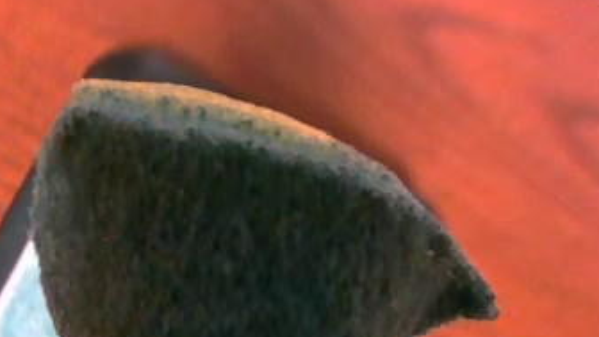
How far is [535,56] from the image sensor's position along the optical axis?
15.40 inches

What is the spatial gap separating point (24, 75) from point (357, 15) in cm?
19.0

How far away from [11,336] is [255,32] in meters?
0.203

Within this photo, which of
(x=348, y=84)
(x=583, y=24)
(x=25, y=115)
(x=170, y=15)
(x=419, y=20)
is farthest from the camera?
(x=583, y=24)

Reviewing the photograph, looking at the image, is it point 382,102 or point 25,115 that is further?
point 382,102

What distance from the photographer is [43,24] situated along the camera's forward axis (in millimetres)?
289

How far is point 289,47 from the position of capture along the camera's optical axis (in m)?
0.335

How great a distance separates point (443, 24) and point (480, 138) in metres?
0.073

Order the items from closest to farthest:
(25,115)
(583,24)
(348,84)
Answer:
(25,115) < (348,84) < (583,24)

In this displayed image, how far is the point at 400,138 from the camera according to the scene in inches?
13.52

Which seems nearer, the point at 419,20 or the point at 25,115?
the point at 25,115

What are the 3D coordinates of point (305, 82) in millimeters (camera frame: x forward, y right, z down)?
(332, 2, -47)

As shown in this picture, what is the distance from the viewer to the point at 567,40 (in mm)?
403

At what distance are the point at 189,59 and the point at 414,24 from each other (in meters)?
0.139

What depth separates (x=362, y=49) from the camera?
1.148ft

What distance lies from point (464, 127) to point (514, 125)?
0.034 meters

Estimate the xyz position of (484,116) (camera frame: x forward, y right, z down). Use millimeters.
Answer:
(366, 107, -29)

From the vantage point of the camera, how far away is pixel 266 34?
1.089 feet

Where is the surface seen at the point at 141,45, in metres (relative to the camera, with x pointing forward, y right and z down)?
(0.304, -0.084, -0.065)

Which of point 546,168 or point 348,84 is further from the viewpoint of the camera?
point 546,168

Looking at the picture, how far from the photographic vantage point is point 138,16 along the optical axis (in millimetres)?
308

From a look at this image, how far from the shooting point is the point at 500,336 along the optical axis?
0.332 metres

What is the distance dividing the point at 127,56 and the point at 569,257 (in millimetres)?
278
